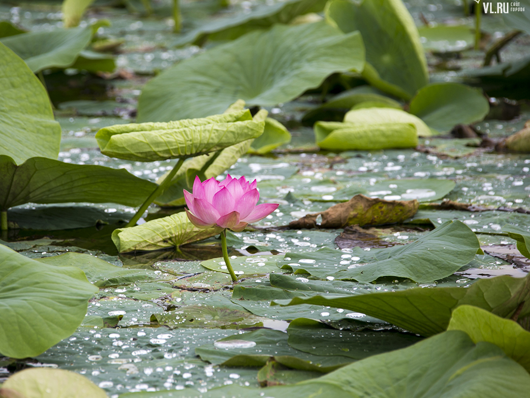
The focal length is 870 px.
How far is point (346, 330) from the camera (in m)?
1.469
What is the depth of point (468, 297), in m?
1.338
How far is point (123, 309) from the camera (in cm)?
156.7
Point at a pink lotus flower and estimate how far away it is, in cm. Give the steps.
Pixel: (225, 204)
Opposite edges: (186, 202), (278, 205)
Span in the image = √((278 - 186)² + (205 - 202)²) = 92 px
Actual span ≈ 16.5 cm
Distance from the camera = focal length · actual span / span in the image = 870 · 16.5 / 92 = 156.0 cm
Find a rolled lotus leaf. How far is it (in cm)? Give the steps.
Pixel: (177, 137)
Opposite edges: (98, 145), (262, 127)
Span in the image = √((262 - 98)² + (145 - 127)²) = 165 px
Actual span ≈ 33.8 cm
Distance from the camera = focal length · actual span / span in the image = 870 · 33.8 / 165 = 178.2 cm
